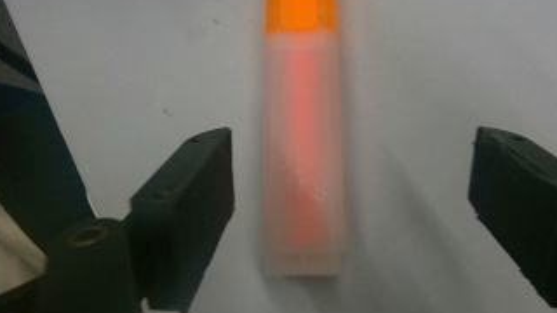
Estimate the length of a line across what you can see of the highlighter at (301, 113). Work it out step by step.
Real size ≈ 2.7 cm
Endpoints: (263, 113), (342, 113)
Size in the image = 342 - 263 = 79 px
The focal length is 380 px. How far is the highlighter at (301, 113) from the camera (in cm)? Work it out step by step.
Depth = focal length × real size / size in the image = 380 × 2.7 / 79 = 13.0 cm
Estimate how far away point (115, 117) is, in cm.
14.4
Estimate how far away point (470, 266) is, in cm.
11.9
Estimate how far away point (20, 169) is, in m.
0.217
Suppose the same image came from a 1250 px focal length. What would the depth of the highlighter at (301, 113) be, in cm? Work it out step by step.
Depth = focal length × real size / size in the image = 1250 × 2.7 / 79 = 42.7 cm
